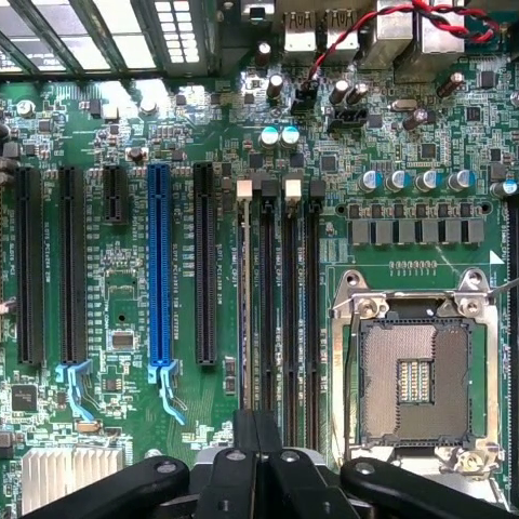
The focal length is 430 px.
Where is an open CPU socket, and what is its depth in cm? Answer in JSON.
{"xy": [413, 373], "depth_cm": 19.5}
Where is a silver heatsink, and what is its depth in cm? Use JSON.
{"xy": [68, 476], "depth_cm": 19.3}
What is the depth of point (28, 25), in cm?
15.6
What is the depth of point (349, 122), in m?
0.189
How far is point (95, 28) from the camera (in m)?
0.159
